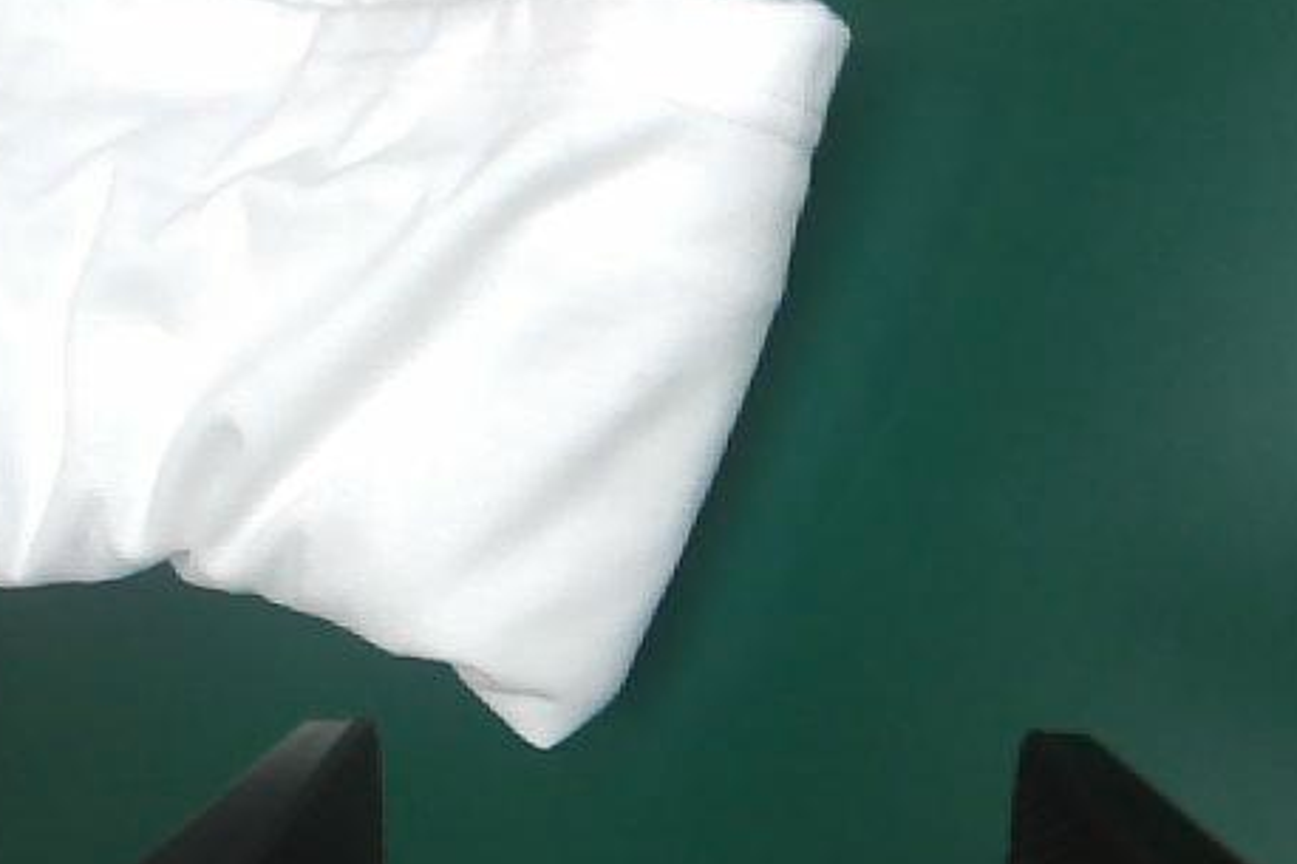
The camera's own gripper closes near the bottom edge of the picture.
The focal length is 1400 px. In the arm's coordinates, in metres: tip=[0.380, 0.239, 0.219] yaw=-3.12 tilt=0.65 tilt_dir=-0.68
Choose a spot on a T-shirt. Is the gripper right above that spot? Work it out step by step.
T-shirt: pixel (290, 270)
Spot straight below the gripper: (1076, 684)
Offset right in the picture ~ -0.141 m
Offset up in the picture ~ 0.073 m
Picture right, in the arm's axes = (cos(yaw), sin(yaw)) = (cos(-3.12), sin(-3.12)) = (-1.000, -0.022)
Picture up, in the arm's axes = (-sin(yaw), cos(yaw)) = (0.022, -1.000)
Move = offset right * picture right + offset up * picture up = -0.141 * (-1.000, -0.022) + 0.073 * (0.022, -1.000) = (0.143, -0.070) m
Target = tip + move = (0.380, 0.239) + (0.143, -0.070) = (0.523, 0.169) m
Length of the move = sqrt(0.143**2 + (-0.070)**2) = 0.159 m
Lined up (within 0.02 m)? 0.159 >= 0.02, so no
